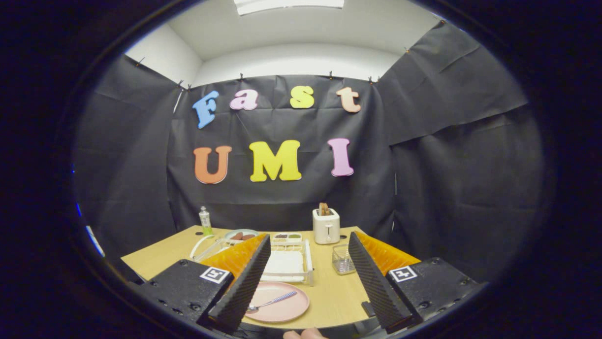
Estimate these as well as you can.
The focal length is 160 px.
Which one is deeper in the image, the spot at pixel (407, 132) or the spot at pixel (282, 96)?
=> The spot at pixel (282, 96) is deeper.
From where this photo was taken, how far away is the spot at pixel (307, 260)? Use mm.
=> Its depth is about 392 mm.
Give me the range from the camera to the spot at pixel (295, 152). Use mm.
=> Roughly 1082 mm from the viewpoint.
